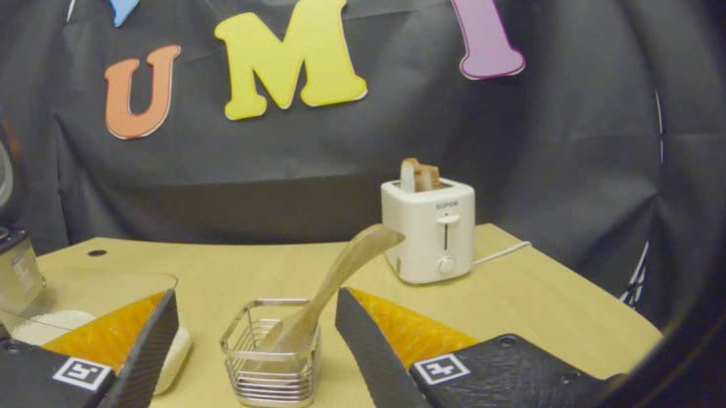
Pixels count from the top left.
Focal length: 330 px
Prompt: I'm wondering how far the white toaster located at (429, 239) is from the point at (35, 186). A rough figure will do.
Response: 1.24 metres

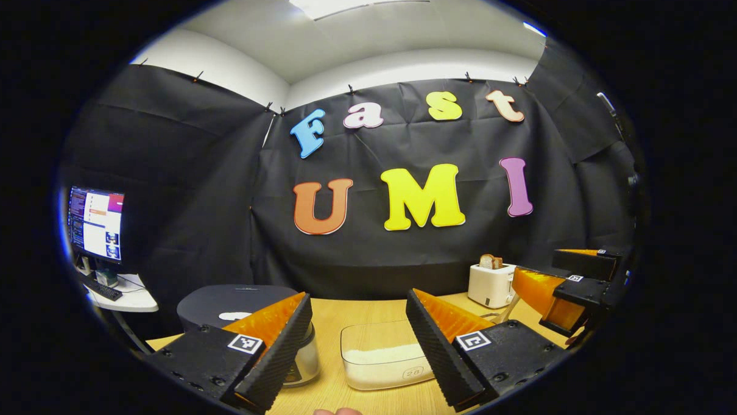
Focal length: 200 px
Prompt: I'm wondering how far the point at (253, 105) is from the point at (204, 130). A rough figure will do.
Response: 0.43 metres

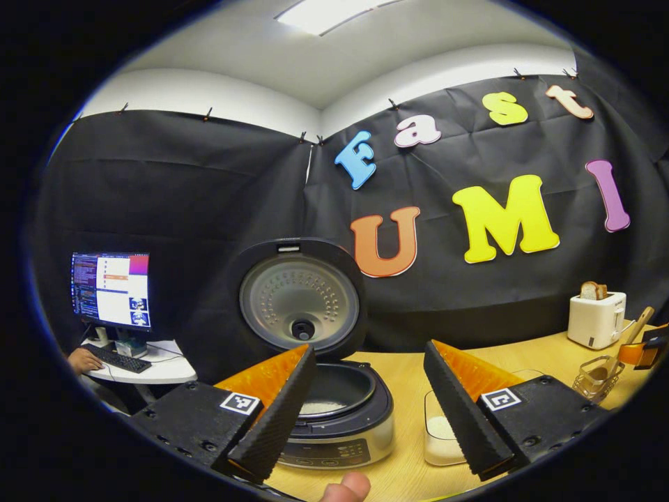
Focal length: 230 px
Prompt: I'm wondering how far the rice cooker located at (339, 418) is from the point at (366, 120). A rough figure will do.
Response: 1.34 metres

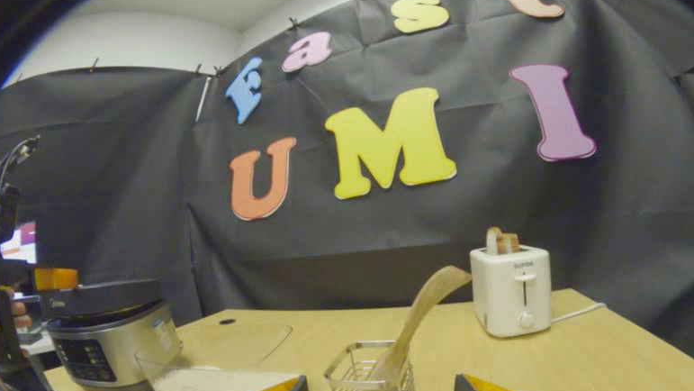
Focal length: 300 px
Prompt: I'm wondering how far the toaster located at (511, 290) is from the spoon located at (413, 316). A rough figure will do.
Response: 0.31 metres

